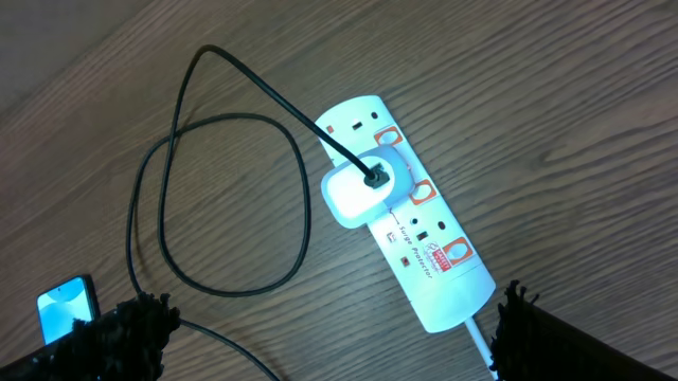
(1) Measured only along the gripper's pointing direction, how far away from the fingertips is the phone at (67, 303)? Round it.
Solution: 22cm.
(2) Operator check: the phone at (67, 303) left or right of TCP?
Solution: Left.
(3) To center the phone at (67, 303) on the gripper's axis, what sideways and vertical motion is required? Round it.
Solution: 30cm to the left, 21cm down.
